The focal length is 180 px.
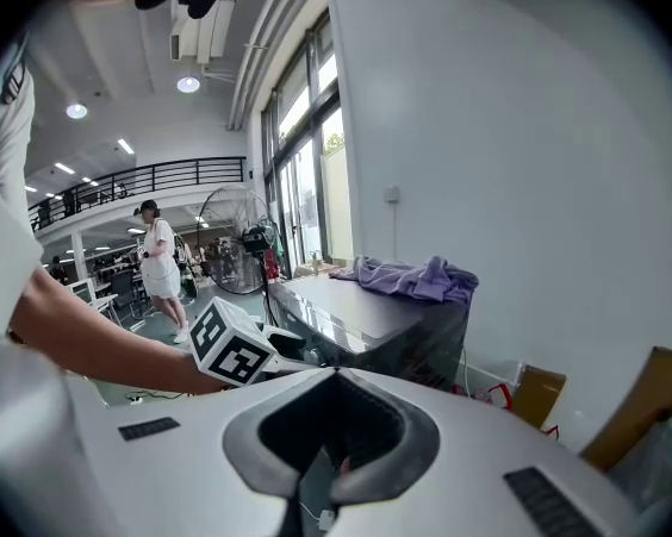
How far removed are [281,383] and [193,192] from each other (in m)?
5.409

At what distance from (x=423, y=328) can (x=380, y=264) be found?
317mm

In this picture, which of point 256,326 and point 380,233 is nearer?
point 256,326

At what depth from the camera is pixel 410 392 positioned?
0.235 feet

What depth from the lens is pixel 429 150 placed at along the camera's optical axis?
738 mm

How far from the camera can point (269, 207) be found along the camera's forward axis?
387.3 cm

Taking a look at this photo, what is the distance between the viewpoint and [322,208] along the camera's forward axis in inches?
85.77

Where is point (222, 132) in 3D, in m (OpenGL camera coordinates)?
(-3.028, 3.655, -3.748)

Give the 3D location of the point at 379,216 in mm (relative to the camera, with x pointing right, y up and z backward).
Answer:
(270, 331, -1091)

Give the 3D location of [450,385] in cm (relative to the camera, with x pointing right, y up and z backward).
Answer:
(40.7, -41.0, -49.4)

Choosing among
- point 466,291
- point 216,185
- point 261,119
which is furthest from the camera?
point 216,185

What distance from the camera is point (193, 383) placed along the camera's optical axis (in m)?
0.166

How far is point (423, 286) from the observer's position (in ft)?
1.347

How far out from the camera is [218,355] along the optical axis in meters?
0.153

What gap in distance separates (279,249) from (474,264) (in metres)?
3.202

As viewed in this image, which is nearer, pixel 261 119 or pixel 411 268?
pixel 411 268

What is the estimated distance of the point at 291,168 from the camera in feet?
8.833

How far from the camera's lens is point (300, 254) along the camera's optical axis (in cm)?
294.8

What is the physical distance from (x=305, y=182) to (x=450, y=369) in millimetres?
2609

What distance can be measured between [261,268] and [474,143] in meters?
1.393

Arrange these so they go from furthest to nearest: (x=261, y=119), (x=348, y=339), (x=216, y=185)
(x=216, y=185) → (x=261, y=119) → (x=348, y=339)

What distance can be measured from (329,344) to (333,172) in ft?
6.697

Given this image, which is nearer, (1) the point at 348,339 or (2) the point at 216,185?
(1) the point at 348,339
